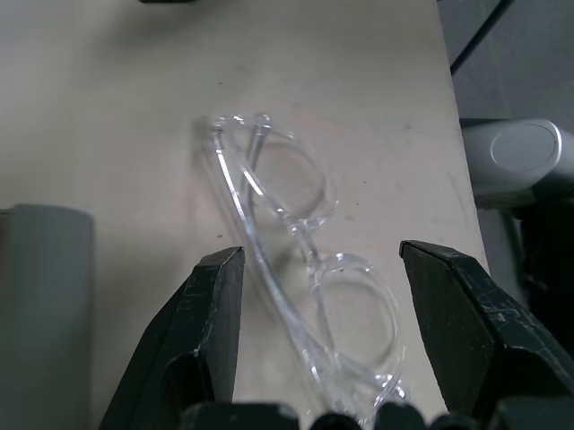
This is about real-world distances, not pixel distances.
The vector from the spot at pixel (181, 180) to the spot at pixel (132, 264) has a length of 4cm.
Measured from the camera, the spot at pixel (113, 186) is 14cm away.
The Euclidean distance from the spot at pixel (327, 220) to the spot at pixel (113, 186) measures 9cm.
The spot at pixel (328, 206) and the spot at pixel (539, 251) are 26cm apart.
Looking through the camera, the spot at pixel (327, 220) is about 16cm away.
